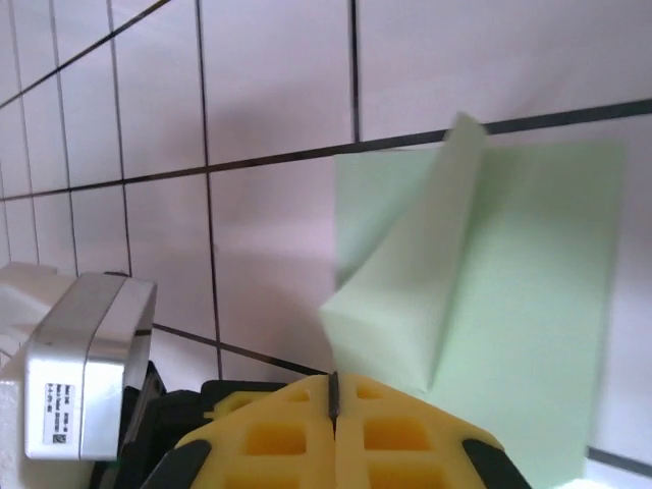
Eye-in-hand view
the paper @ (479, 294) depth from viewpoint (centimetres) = 13.7
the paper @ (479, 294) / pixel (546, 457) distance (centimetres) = 5.6
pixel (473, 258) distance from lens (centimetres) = 13.7
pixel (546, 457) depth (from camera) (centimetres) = 12.9
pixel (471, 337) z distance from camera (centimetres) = 14.0
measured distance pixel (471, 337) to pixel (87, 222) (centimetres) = 31.7
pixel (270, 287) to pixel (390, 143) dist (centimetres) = 9.3
